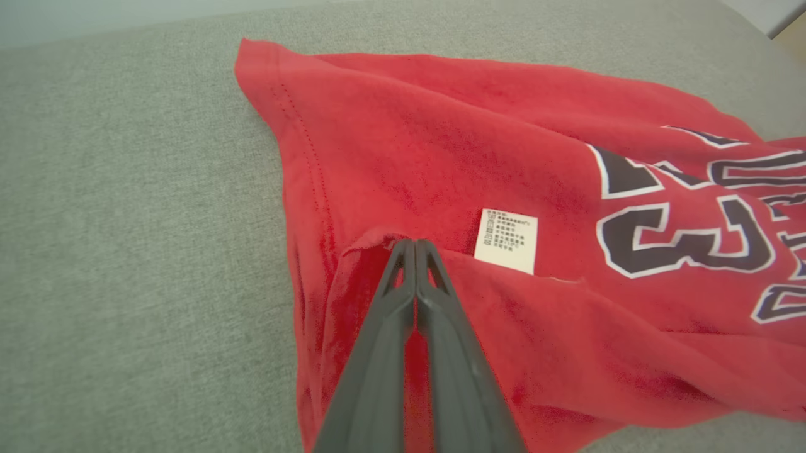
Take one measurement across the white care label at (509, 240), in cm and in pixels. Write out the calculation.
Physical span ≈ 2.5 cm
Edges: (478, 235), (536, 246)
Span in pixels = √((536 - 478)² + (246 - 235)²) = 59 px
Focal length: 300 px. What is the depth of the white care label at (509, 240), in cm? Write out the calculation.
Distance from the camera = focal length × physical span / span in pixels = 300 × 2.5 / 59 = 12.7 cm
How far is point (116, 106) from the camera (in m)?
0.133
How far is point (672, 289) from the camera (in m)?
0.138
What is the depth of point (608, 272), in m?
0.136
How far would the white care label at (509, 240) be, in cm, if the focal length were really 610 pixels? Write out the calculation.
Distance from the camera = focal length × physical span / span in pixels = 610 × 2.5 / 59 = 25.8 cm
